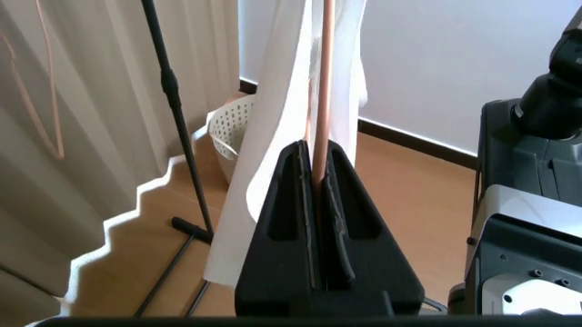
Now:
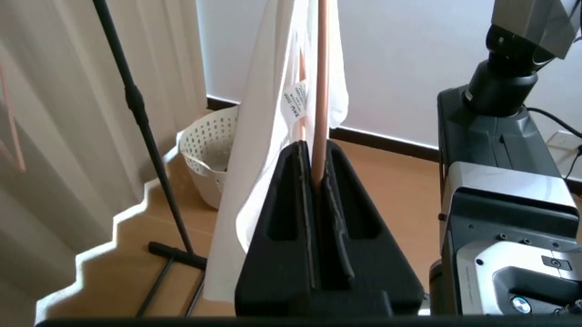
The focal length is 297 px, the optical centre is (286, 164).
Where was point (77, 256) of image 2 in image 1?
[105, 222]
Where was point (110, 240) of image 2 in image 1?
[134, 208]
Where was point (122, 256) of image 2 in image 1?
[147, 227]
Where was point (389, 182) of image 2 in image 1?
[416, 184]
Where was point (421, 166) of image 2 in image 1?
[456, 172]
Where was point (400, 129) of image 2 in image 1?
[435, 130]
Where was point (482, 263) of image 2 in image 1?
[510, 301]
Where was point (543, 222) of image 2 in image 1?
out of view
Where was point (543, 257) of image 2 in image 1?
[581, 303]
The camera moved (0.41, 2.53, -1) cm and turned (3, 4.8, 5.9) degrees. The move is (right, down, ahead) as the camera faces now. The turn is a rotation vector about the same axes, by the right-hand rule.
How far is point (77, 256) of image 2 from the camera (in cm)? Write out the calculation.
Same point in image 1: (105, 222)
Lens distortion: small
Without the rotation = (105, 222) rotated by (-3, -4.8, -5.9) degrees = (75, 263)
Shift in y = 263 - 256 = 7 px, too small to triangulate
Depth by eye: about 110.0 cm
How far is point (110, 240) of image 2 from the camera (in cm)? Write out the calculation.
Same point in image 1: (134, 208)
Lens distortion: small
Without the rotation = (134, 208) rotated by (-3, -4.8, -5.9) degrees = (106, 244)
Shift in x = 106 - 110 = -4 px, too small to triangulate
Depth by eye: about 123.8 cm
